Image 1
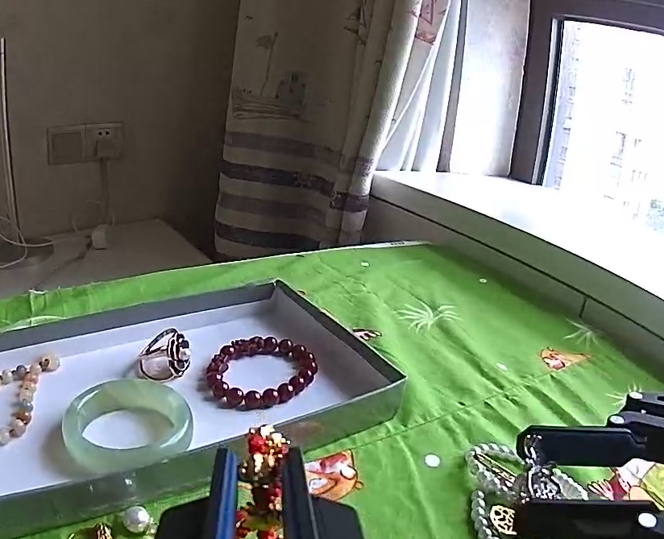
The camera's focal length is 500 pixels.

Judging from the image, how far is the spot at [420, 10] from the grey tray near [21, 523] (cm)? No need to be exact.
74
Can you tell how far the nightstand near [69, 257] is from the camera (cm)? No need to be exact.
88
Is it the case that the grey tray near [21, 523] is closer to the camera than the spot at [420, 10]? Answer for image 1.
Yes.
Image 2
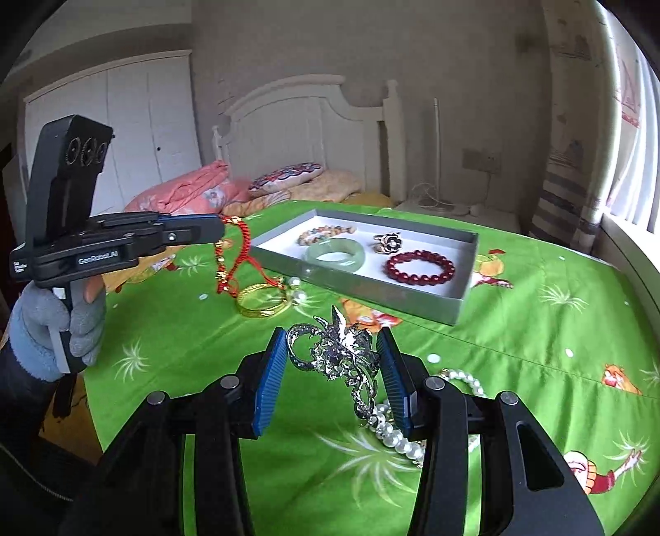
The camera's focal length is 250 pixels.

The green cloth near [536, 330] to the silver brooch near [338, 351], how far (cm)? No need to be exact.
21
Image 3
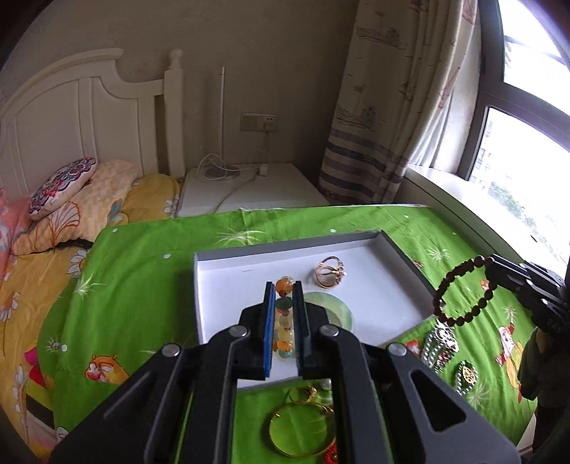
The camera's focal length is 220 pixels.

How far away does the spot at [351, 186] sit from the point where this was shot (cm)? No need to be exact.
81
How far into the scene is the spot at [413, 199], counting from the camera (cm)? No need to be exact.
60
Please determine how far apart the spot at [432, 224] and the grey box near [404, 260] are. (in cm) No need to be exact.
25
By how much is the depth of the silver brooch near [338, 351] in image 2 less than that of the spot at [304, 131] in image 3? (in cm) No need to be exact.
88
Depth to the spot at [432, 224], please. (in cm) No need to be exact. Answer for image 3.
45
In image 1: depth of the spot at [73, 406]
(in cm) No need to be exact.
25
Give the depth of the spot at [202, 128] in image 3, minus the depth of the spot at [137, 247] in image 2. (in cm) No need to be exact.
72
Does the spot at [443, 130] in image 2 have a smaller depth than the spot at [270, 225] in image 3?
No.
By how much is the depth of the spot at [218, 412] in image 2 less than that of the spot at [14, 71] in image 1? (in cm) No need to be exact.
78
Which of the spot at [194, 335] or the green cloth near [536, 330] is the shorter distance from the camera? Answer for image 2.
green cloth near [536, 330]
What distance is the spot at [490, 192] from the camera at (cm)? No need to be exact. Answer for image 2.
89
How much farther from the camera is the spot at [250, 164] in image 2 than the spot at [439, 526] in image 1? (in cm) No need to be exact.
138
